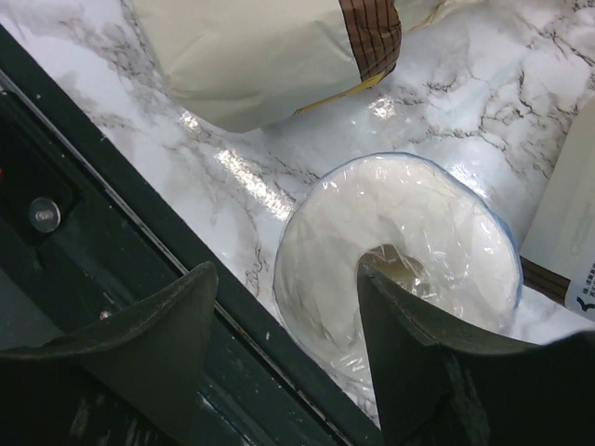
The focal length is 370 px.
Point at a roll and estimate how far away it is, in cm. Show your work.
Pixel: (391, 211)
Opposite edges: (277, 303), (500, 220)
Apparent size = √((500 - 277)² + (303 - 220)²) = 238 px
True size ≈ 10.7 cm
Distance from the camera = focal length · true size / apparent size = 370 · 10.7 / 238 = 16.6 cm
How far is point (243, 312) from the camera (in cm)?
29.8
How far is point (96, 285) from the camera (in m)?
0.315
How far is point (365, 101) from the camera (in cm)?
25.2
